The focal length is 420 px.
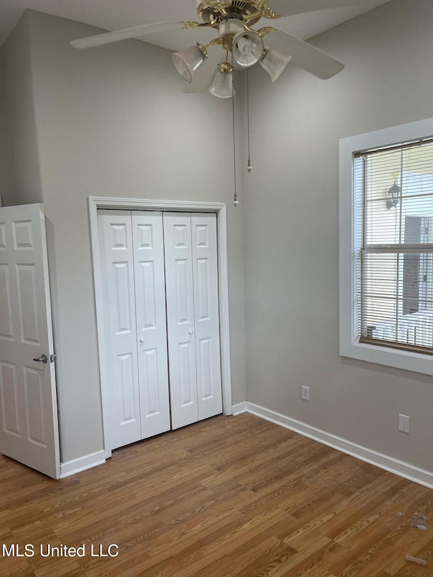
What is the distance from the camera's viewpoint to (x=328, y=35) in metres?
3.12

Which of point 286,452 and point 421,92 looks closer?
point 421,92

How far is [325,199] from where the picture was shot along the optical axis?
326cm

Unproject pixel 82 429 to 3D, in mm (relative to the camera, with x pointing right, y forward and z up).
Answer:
(-987, 3139, -1039)

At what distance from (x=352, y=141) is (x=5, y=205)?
272cm

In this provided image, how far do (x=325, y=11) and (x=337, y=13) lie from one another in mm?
91

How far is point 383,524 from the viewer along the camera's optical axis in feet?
7.90

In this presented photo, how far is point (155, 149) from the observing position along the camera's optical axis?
3414 millimetres

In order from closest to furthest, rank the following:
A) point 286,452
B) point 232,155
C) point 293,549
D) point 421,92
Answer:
point 293,549 → point 421,92 → point 286,452 → point 232,155

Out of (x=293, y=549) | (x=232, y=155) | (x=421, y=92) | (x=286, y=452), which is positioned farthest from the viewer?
(x=232, y=155)

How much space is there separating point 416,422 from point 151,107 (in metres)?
3.02

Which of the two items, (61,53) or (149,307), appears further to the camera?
(149,307)

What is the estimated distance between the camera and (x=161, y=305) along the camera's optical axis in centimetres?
357

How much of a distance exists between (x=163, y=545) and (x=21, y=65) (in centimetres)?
319

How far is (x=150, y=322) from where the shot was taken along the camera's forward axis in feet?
11.6

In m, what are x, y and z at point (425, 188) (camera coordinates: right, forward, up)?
(1.33, 2.72, 0.64)

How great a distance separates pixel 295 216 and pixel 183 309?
1.24 m

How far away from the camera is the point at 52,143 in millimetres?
2910

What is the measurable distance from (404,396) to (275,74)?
2222 mm

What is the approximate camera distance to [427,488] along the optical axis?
108 inches

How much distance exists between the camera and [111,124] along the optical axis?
3.17m

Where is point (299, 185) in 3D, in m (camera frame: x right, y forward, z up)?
(0.67, 3.46, 0.84)

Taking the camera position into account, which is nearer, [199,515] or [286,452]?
[199,515]
